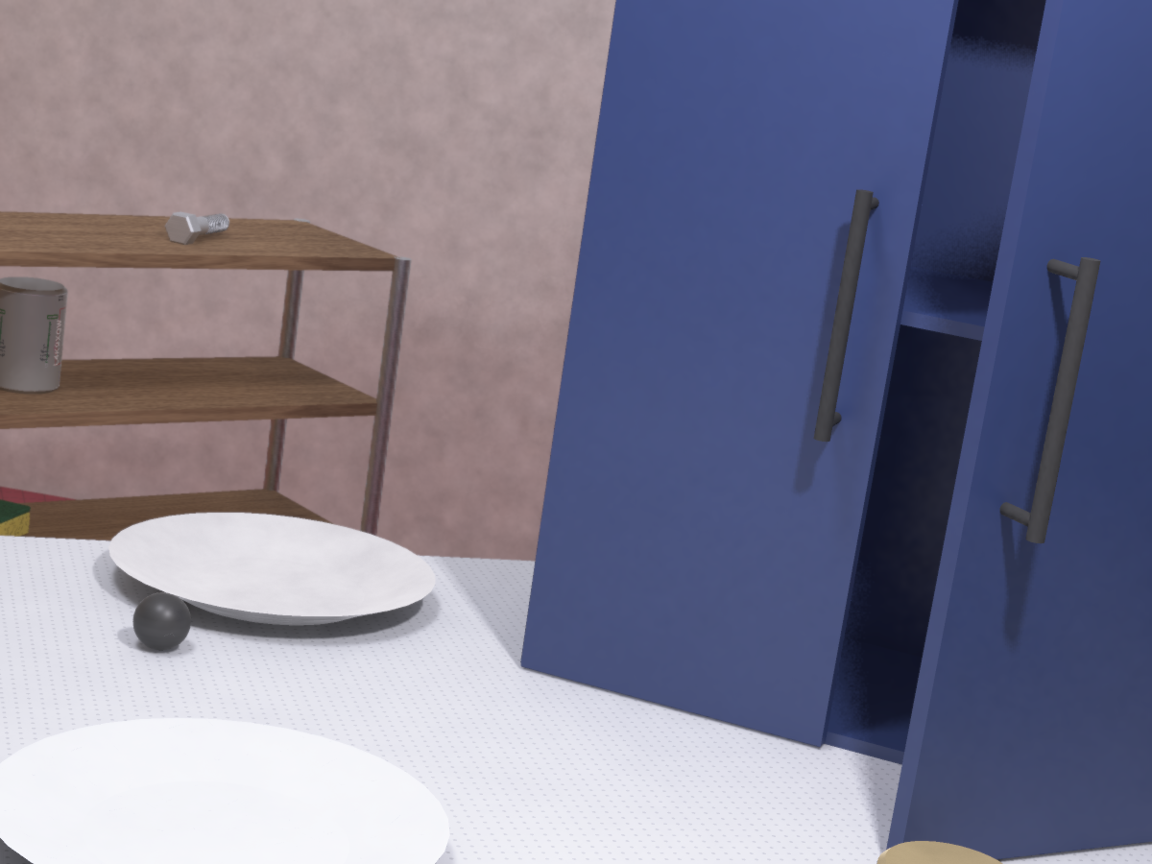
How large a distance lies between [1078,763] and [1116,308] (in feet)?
0.967

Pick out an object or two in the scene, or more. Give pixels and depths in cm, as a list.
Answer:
- ball (161, 621): 150.8 cm

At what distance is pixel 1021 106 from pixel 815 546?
382mm

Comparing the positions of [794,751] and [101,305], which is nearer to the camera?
[794,751]

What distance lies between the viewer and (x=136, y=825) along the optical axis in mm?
1243

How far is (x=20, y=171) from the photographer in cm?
414.0

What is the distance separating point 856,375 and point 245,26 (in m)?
2.772

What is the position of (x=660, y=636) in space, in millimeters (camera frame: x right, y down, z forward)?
(60, 143, 1551)

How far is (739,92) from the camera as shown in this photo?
1465 millimetres

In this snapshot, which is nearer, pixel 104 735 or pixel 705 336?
pixel 104 735

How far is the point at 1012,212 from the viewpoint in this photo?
1250 millimetres

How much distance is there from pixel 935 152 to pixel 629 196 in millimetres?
283

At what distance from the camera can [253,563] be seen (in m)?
1.736

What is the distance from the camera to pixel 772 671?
5.004 feet

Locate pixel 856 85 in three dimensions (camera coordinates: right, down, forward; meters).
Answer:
(0.183, -0.225, 1.436)

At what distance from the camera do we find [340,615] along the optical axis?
1.578 metres

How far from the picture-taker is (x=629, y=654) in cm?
156.2

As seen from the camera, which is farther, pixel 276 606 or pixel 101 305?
pixel 101 305
